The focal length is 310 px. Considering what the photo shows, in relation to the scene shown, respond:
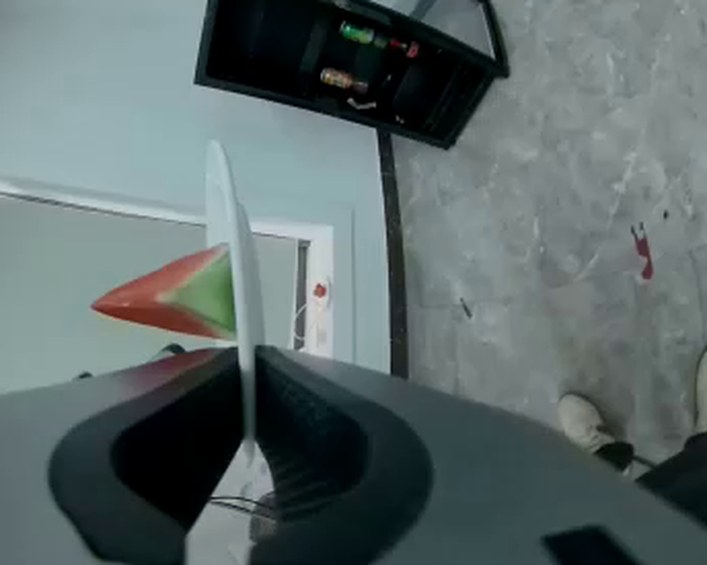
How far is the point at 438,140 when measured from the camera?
117.9 cm

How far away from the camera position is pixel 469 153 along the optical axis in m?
1.161

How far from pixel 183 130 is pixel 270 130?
404 millimetres

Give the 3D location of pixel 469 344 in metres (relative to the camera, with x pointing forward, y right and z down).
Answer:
(1.191, 0.424, 0.230)

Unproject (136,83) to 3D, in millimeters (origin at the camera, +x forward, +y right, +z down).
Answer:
(972, -952, -883)

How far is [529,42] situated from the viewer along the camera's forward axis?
0.855m

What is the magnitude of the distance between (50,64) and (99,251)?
0.996m

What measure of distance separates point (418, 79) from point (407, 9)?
0.263m

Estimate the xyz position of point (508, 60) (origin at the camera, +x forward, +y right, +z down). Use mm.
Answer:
(942, 614, -741)

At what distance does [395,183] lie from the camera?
5.132ft

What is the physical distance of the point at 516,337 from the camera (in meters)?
1.027

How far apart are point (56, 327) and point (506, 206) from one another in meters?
1.767

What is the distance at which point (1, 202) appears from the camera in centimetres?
76.7

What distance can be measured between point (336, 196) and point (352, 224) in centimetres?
15.3

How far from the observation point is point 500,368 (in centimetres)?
107.5

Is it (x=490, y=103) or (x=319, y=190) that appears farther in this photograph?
(x=319, y=190)

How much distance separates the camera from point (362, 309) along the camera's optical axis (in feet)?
4.629

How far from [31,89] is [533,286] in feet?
7.126

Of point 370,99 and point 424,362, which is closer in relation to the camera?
point 370,99

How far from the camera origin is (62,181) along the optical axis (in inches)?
33.01
